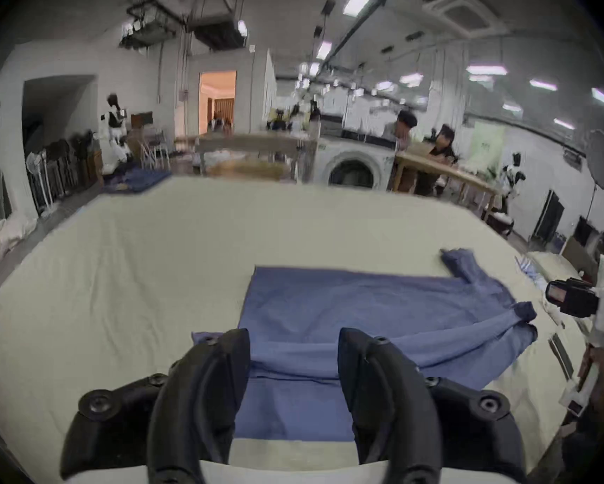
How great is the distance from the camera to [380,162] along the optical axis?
1301mm

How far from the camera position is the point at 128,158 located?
7.233 ft

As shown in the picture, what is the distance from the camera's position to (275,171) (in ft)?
5.04

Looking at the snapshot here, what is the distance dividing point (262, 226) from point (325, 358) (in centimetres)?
34.7

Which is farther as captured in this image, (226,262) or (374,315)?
(226,262)

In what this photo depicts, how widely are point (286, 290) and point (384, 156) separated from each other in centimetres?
133.6

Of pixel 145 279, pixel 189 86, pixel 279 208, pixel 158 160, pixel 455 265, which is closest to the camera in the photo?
pixel 145 279

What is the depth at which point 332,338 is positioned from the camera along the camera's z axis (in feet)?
0.82

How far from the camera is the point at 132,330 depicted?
0.20 meters

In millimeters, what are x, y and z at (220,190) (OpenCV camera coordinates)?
(-299, -193, 688)

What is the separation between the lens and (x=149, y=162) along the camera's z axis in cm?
307.3

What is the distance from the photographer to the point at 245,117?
496.8 centimetres

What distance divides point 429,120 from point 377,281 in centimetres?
714.0

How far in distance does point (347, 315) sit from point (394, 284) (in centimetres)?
12.7

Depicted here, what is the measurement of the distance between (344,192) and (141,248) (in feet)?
2.50

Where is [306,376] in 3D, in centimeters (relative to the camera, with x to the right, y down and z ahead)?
(0.7, 15.7, 20.2)

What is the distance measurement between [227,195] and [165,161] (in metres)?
3.94

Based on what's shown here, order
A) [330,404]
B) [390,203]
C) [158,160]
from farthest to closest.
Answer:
[158,160]
[390,203]
[330,404]

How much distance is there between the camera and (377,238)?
1.664 feet

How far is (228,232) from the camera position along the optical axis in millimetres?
444

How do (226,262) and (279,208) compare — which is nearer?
(226,262)

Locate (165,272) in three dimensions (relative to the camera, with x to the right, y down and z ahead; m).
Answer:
(-0.245, 0.056, 0.302)

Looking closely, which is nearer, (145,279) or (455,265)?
(145,279)
